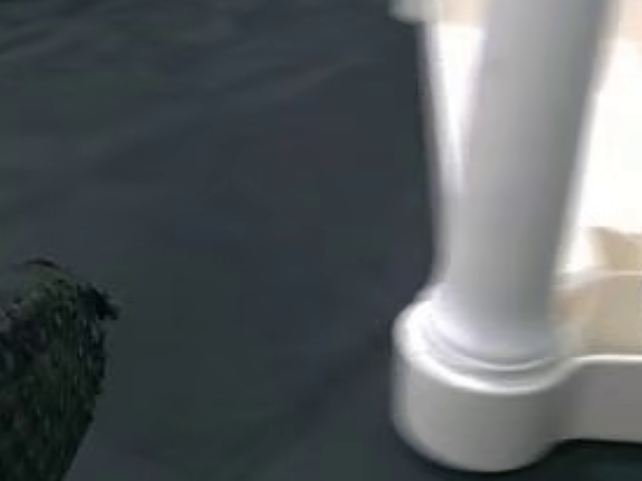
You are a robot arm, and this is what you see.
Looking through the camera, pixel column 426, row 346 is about 0.26 metres away.
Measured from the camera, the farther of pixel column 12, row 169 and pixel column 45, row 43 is pixel column 45, row 43.
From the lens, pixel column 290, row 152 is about 0.45 metres away.
